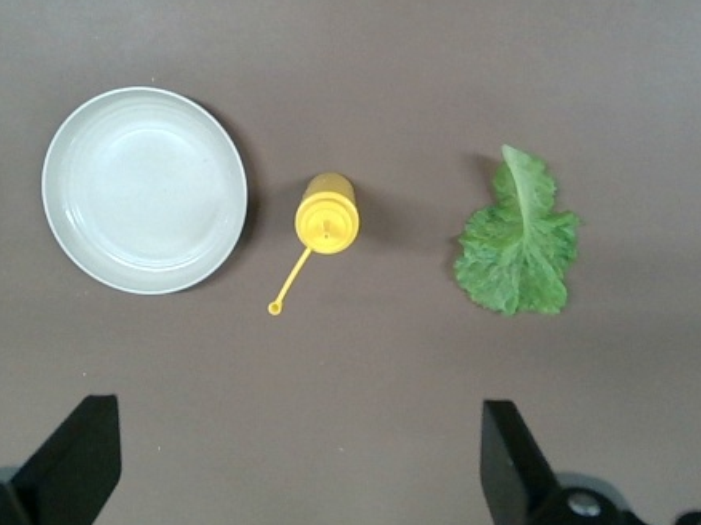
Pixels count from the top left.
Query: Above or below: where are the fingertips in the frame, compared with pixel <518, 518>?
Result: In the frame, the fingertips are above pixel <518, 518>.
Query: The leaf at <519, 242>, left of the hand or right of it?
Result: Right.
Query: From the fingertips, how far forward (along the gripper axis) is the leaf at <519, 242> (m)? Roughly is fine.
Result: Something like 0.41 m.
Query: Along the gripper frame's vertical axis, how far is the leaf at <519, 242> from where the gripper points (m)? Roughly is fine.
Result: Shift 0.04 m down.
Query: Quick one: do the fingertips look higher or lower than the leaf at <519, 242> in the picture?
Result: In the picture, the fingertips appear lower than the leaf at <519, 242>.
